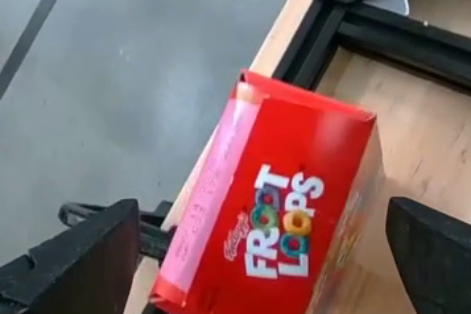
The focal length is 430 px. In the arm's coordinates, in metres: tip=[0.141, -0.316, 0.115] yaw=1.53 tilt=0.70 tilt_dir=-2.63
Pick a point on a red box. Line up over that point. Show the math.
Red box: pixel (290, 176)
Where the gripper would land: (277, 216)
Error right in the image ≈ 0.004 m
Error up in the image ≈ 0.011 m
Image right, in the arm's axes = (cos(yaw), sin(yaw)) = (cos(1.53), sin(1.53)) = (0.041, 0.999)
Image up, in the arm's axes = (-sin(yaw), cos(yaw)) = (-0.999, 0.041)
Move = error right * image right + error up * image up = 0.004 * (0.041, 0.999) + 0.011 * (-0.999, 0.041) = (-0.011, 0.004) m
Target = tip + move = (0.141, -0.316) + (-0.011, 0.004) = (0.130, -0.312) m
Distance to move = sqrt((-0.011)^2 + 0.004^2) = 0.012 m
Lined up before moving (within 0.02 m)? 0.012 < 0.02, so yes
